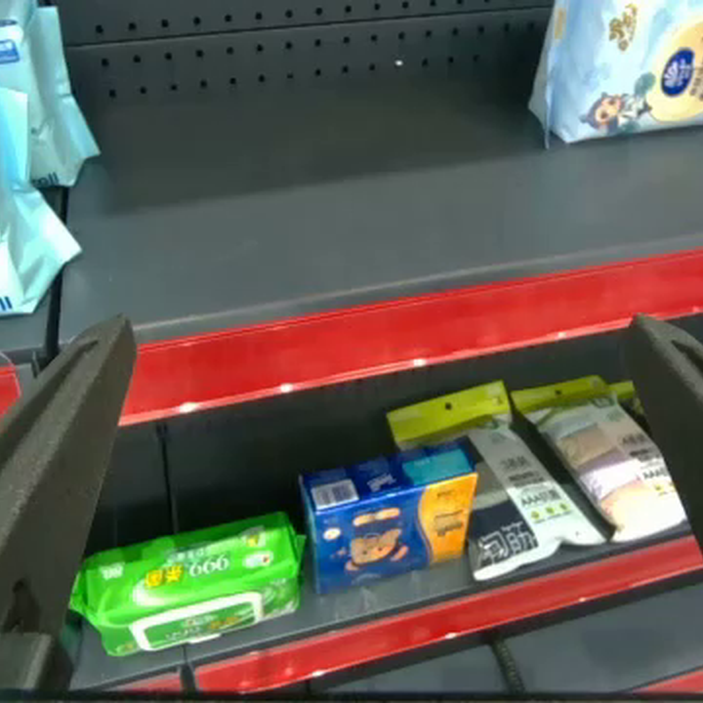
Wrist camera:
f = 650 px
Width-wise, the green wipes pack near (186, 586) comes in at 9.6 cm.
